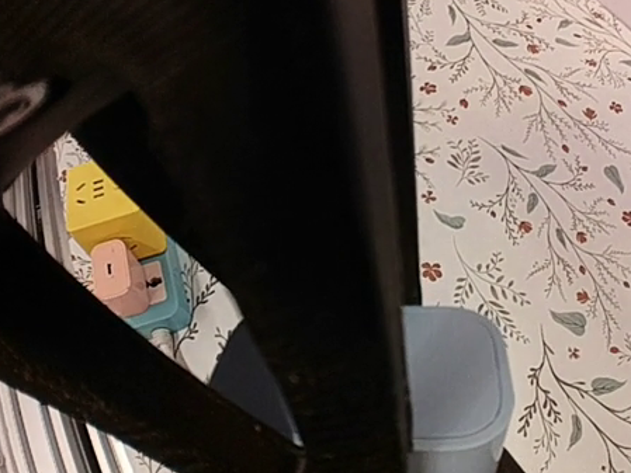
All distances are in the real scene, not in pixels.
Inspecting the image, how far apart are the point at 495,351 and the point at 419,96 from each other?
1.402ft

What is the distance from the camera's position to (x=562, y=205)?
15.24 inches

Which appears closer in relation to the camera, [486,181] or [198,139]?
[198,139]

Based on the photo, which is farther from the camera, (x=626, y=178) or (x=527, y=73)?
(x=527, y=73)

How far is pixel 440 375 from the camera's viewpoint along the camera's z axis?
0.063 m

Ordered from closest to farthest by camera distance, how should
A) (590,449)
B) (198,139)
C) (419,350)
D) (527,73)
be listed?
(198,139) < (419,350) < (590,449) < (527,73)

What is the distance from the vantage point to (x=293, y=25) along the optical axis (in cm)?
3.0

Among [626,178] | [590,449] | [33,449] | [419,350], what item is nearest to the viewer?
[419,350]

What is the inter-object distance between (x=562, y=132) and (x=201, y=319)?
37.7 centimetres

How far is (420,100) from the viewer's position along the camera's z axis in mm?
452

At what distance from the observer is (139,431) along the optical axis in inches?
1.86

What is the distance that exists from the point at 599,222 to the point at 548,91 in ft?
0.522

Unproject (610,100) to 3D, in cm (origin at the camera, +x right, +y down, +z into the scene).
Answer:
(32.0, -14.8, 44.0)

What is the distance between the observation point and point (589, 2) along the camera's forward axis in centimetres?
52.0

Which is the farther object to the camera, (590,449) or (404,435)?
(590,449)

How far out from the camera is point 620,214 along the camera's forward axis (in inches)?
14.90

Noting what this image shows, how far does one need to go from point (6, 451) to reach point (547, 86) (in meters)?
0.625

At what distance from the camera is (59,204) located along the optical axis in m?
0.427

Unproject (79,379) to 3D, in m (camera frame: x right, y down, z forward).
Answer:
(-0.025, 0.015, 0.044)

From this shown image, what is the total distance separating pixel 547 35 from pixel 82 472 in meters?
0.647

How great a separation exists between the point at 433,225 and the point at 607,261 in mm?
159

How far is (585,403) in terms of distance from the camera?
0.310 metres

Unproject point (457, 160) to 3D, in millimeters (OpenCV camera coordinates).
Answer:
(127, -68, 415)
